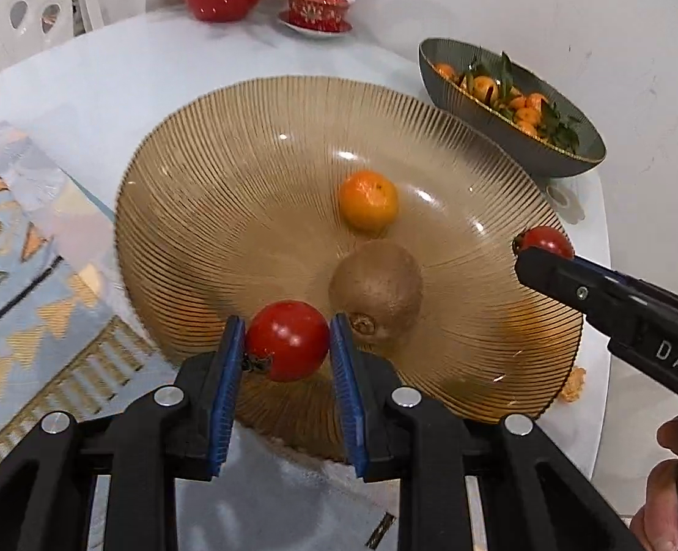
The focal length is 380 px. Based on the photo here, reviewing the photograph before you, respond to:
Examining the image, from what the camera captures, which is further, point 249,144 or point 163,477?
point 249,144

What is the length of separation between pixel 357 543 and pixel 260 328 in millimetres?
119

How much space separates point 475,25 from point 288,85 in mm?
402

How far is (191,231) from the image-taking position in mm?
209

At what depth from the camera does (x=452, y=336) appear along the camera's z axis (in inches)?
9.27

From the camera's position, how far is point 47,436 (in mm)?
57

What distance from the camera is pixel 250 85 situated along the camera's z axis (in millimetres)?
235

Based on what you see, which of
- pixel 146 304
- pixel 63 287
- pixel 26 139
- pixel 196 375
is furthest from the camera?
pixel 26 139

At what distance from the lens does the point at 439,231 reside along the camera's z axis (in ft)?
0.933

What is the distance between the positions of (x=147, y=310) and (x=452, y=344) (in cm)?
17.8

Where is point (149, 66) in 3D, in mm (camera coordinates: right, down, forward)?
(-221, -247, 359)

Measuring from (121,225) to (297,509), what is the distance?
0.152m

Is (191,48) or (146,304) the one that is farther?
(191,48)

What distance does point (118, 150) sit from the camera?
26.6 centimetres

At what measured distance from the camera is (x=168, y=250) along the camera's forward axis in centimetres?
18.4

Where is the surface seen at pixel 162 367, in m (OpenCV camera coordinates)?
(-0.086, 0.048, 0.169)

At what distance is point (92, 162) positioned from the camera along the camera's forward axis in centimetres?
24.9

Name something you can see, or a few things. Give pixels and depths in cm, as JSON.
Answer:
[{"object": "kiwi", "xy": [377, 291], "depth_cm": 19.6}, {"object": "red tomato", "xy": [288, 340], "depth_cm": 11.6}]
